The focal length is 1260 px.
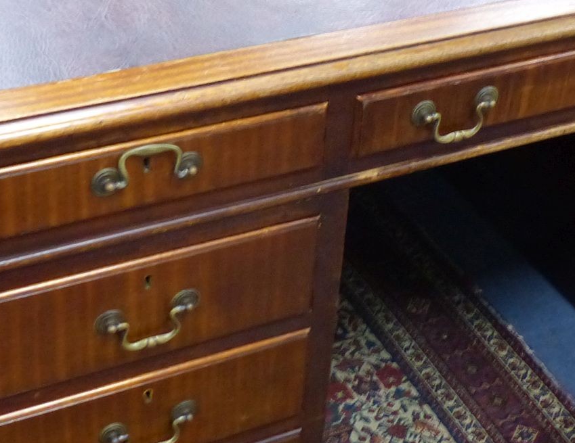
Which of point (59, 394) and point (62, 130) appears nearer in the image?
point (62, 130)

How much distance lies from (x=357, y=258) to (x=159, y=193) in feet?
3.79

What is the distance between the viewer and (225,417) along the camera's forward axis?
61.4 inches

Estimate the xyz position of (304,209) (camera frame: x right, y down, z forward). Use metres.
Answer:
(0.02, -0.01, 1.42)

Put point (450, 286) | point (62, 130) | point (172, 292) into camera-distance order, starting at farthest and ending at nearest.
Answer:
point (450, 286)
point (172, 292)
point (62, 130)

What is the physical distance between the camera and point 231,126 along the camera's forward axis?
1.29 metres

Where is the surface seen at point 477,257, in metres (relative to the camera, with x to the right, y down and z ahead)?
(0.37, 0.07, 2.46)

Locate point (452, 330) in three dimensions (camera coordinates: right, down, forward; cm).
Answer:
(30, 20, 228)

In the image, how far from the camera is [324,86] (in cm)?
131

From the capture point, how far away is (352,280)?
7.80 feet

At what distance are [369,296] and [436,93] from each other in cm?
99

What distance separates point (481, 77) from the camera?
142 cm

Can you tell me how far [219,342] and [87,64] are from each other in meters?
0.39

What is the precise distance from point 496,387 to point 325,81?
1015mm

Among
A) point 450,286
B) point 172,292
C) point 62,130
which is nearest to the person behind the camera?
point 62,130

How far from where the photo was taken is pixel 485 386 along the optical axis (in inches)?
85.0

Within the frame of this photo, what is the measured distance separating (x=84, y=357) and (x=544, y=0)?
66 centimetres

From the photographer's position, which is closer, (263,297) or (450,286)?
(263,297)

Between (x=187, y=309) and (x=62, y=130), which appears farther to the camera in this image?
(x=187, y=309)

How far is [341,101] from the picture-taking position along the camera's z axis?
1.34m

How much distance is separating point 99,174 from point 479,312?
1.22 m

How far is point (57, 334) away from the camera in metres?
1.36

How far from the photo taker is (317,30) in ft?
4.44
